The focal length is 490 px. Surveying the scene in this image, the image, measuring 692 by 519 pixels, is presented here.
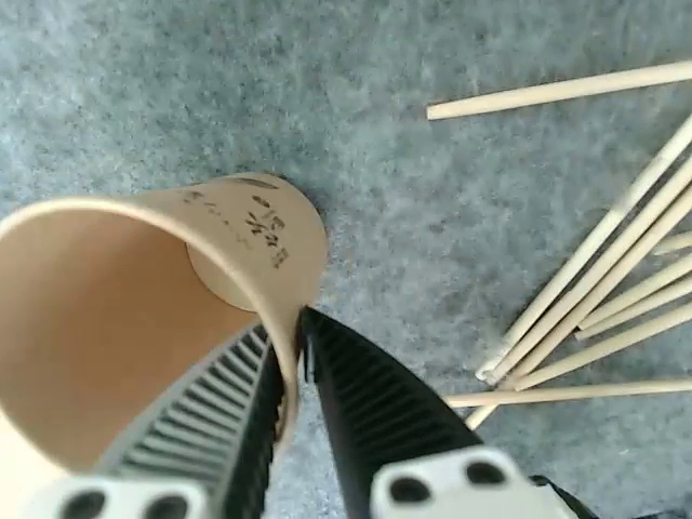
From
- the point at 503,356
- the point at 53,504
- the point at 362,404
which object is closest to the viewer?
the point at 53,504

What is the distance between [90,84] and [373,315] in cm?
13.5

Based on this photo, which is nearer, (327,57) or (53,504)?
(53,504)

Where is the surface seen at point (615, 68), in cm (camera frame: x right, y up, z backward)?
(9.1, 6.6, -16.5)

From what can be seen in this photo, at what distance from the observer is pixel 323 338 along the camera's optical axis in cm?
11.6

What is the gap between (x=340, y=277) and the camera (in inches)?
7.82

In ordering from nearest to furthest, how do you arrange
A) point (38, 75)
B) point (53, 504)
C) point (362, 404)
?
1. point (53, 504)
2. point (362, 404)
3. point (38, 75)

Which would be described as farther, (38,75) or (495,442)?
(495,442)

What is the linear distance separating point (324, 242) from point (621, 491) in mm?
229

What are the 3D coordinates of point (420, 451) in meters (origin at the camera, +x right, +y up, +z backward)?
(0.013, -0.032, -0.083)

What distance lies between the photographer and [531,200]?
18.6 cm

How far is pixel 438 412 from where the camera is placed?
91mm

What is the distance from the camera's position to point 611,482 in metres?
0.268

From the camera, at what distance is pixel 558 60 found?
16.4 centimetres

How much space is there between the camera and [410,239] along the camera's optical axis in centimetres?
19.2

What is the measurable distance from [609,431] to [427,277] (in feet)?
0.445

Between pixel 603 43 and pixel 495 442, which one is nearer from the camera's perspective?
pixel 603 43

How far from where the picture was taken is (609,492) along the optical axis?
0.272 meters

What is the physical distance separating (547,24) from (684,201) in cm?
8.8

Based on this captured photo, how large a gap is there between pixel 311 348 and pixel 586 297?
5.55 inches

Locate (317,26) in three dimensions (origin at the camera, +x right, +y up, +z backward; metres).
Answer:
(-0.009, 0.077, -0.160)

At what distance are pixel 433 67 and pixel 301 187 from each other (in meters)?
0.062

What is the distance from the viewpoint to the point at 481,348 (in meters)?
0.218
